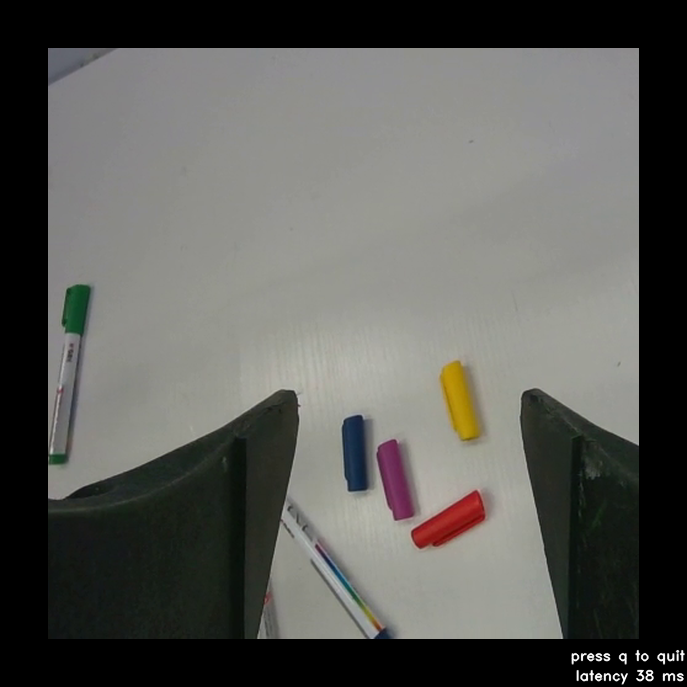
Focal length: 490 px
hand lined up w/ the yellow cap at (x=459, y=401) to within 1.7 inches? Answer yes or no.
No

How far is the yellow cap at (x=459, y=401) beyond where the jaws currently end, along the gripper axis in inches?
Approx. 2.3 inches

